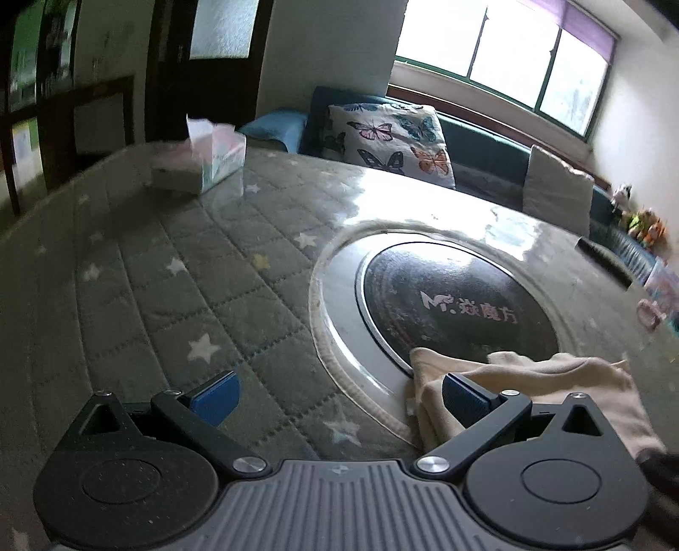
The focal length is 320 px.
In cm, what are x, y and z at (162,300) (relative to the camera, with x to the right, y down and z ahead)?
(-14.5, 0.2, 22.5)

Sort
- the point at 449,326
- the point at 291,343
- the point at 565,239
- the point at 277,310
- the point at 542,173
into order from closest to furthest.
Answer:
the point at 291,343, the point at 277,310, the point at 449,326, the point at 565,239, the point at 542,173

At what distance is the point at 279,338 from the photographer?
0.226 m

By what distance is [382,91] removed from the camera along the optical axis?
160.9cm

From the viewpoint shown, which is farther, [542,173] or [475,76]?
[475,76]

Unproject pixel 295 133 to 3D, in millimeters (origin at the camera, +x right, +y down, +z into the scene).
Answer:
(-214, -750, 1291)

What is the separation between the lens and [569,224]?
5.396ft

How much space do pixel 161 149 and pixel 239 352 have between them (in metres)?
0.492

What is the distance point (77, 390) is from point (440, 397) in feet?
0.796

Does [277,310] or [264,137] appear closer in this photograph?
[277,310]

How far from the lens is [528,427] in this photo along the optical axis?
8.0 centimetres

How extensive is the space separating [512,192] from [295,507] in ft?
7.014

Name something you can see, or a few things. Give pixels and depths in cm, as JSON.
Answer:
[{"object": "table", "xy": [127, 270], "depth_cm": 24.1}, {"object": "dark round hob", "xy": [458, 301], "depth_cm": 30.8}, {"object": "tissue box", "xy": [211, 160], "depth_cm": 34.7}, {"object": "dark remote", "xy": [603, 262], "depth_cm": 51.7}, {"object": "cream garment", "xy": [551, 382], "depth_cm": 21.4}, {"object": "butterfly pillow", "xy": [395, 139], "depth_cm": 138.9}]

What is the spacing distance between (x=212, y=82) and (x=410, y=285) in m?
2.211

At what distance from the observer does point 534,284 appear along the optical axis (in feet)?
1.214

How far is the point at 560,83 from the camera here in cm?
183.5

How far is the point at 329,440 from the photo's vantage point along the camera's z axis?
0.573 ft

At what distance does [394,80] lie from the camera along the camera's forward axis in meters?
1.978
